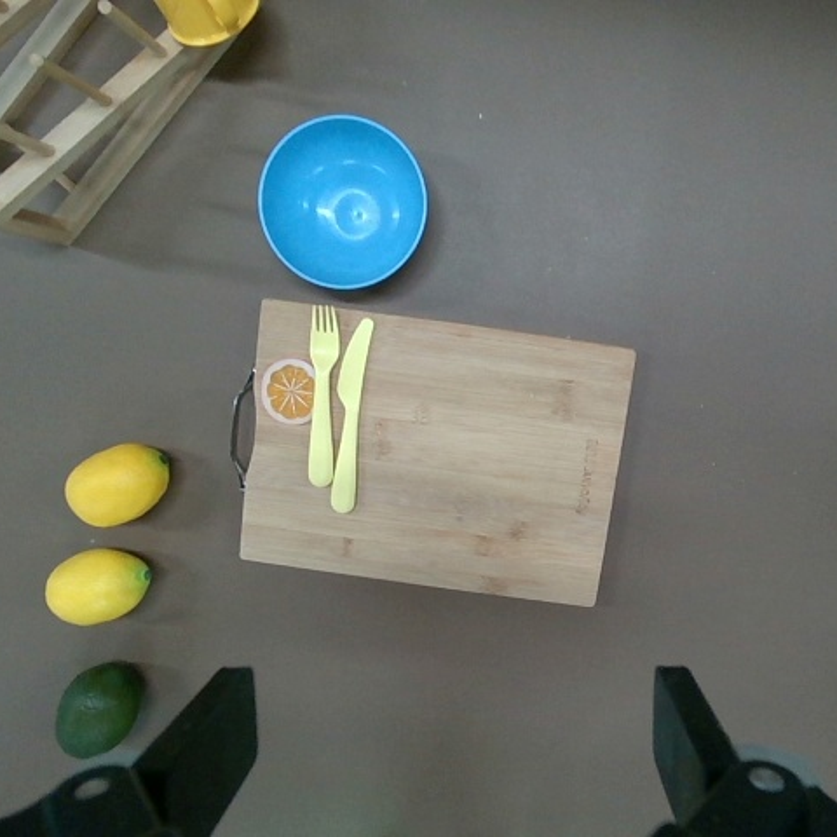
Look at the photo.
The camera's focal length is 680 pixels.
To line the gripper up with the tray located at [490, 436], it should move 0.002 meters to the right and 0.014 meters up.
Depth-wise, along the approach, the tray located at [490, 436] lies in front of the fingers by 0.438 meters.
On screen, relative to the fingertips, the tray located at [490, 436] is higher.
